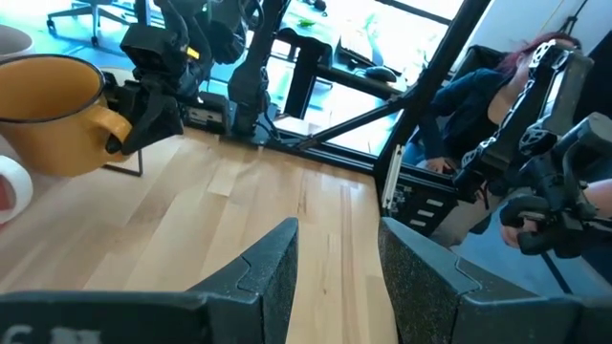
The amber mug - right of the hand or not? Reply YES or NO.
NO
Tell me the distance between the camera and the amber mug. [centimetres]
29.9
